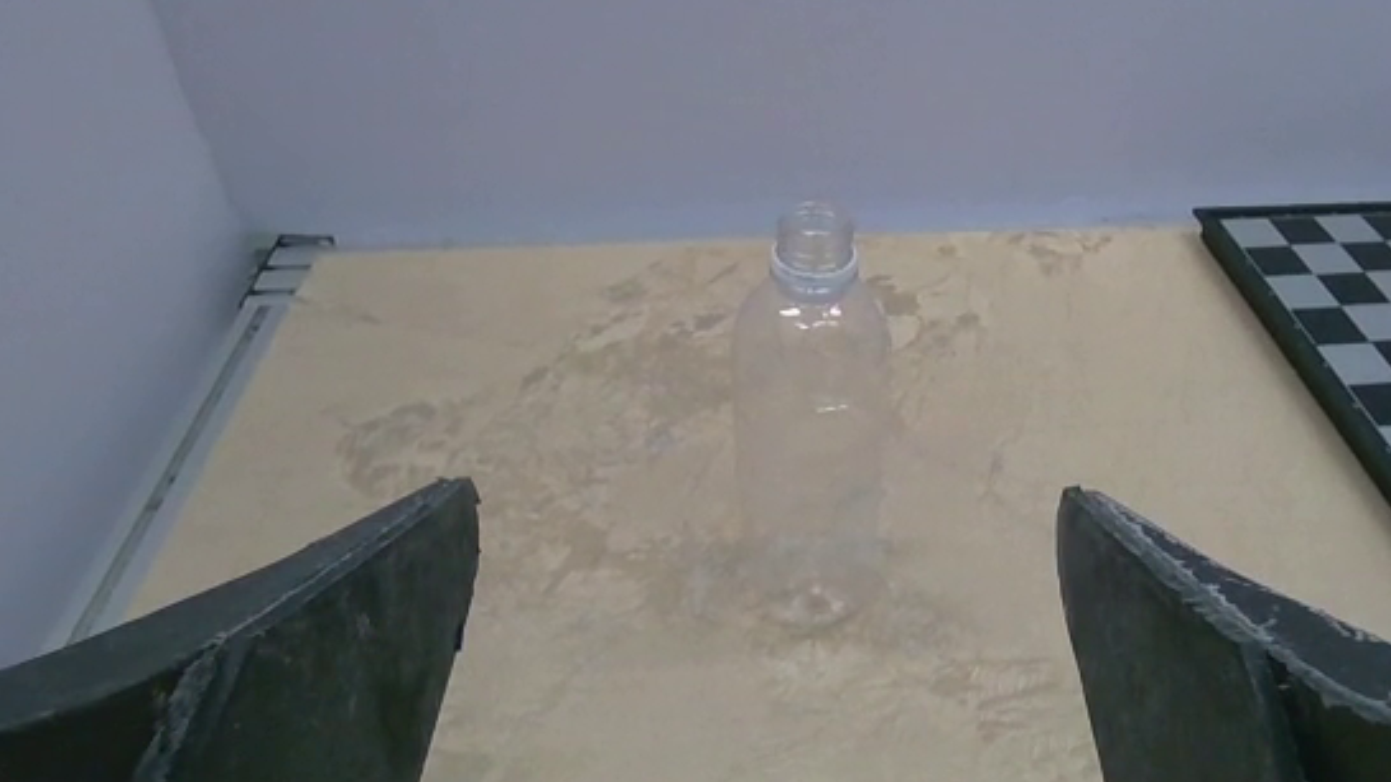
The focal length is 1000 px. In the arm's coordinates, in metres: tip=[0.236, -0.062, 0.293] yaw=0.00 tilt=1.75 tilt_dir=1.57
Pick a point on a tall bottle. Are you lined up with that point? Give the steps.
Tall bottle: pixel (813, 334)
Going straight down, the gripper lands: below the image
Offset right in the image ≈ 0.009 m
Offset up in the image ≈ 0.186 m
Image right, in the arm's axes = (cos(yaw), sin(yaw)) = (cos(0.00), sin(0.00)) = (1.000, 0.000)
Image up, in the arm's axes = (-sin(yaw), cos(yaw)) = (0.000, 1.000)
Move = offset right × image right + offset up × image up = 0.009 × (1.000, 0.000) + 0.186 × (0.000, 1.000) = (0.009, 0.186) m
Target = tip + move = (0.236, -0.062) + (0.009, 0.186) = (0.245, 0.124) m
Length of the move = √(0.009² + 0.186²) = 0.186 m
Lined up (within 0.02 m)? 0.186 ≥ 0.02, so no
